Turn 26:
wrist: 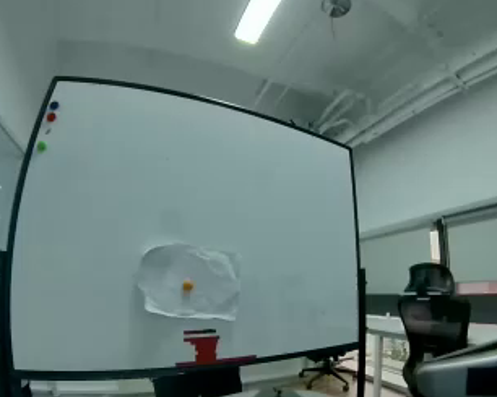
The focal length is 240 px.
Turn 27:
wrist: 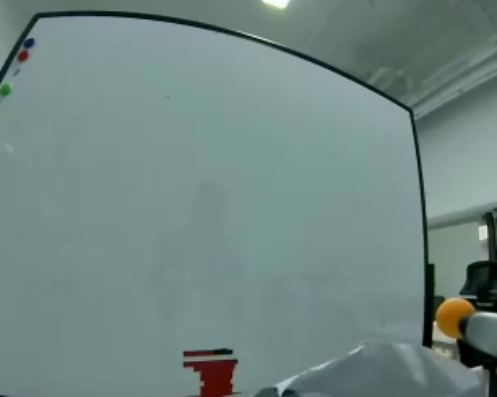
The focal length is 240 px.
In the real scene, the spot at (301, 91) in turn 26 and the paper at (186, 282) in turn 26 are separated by 3.14 m, point to point.
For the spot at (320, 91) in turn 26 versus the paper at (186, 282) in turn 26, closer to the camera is the paper at (186, 282) in turn 26.
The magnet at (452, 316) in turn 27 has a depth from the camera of 0.12 m.
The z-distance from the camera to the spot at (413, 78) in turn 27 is 2.35 m.
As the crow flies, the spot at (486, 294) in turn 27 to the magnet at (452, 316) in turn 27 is 1.29 m.
